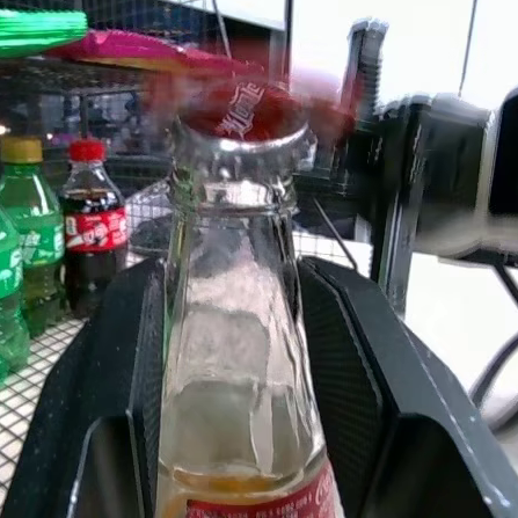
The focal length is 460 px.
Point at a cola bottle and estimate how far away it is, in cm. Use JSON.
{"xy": [95, 231], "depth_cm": 42.6}
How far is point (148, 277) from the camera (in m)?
0.093
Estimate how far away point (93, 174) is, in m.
0.419
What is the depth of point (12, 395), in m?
0.324
